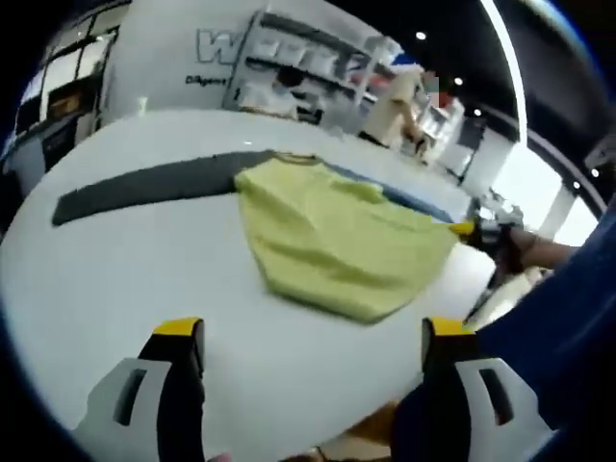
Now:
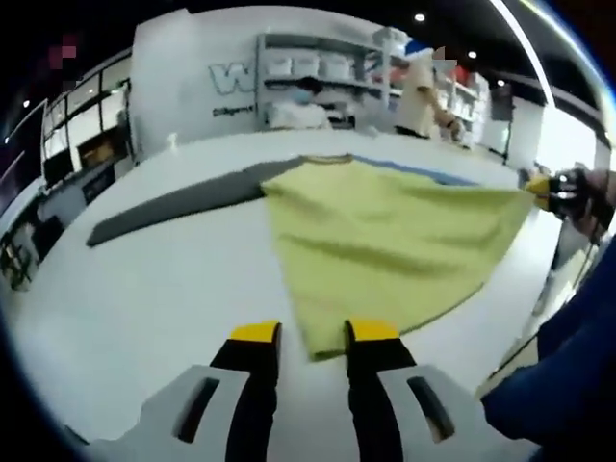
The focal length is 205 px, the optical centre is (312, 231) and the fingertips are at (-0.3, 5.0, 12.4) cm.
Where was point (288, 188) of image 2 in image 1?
[257, 185]
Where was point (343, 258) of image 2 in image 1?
[298, 262]
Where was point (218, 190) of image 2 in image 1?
[191, 177]
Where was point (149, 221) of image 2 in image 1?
[119, 204]
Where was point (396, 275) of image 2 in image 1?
[337, 283]
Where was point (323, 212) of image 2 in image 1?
[286, 213]
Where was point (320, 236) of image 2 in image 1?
[282, 238]
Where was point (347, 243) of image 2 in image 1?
[304, 249]
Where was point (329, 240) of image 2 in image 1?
[290, 243]
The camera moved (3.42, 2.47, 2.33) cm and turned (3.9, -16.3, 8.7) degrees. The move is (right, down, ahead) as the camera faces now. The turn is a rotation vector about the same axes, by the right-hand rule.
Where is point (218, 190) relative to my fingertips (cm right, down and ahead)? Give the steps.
In image 1: (191, 177)
Lens distortion: too large to triangulate
Estimated depth ≈ 30.5 cm
Right of the camera ≈ -15.3 cm
Down from the camera ≈ -6.7 cm
From the fingertips = (right, down, depth) − fingertips = (-15.3, -6.7, 30.5) − (-0.3, 5.0, 12.4) = (-15.0, -11.7, 18.1) cm
Between the fingers? no
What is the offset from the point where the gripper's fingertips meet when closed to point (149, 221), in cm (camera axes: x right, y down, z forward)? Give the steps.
In image 1: (119, 204)
Lens distortion: too large to triangulate
Estimated depth ≈ 22.5 cm
Right of the camera ≈ -23.3 cm
Down from the camera ≈ -1.4 cm
From the fingertips = (right, down, depth) − fingertips = (-23.3, -1.4, 22.5) − (-0.3, 5.0, 12.4) = (-23.0, -6.4, 10.1) cm
Between the fingers? no
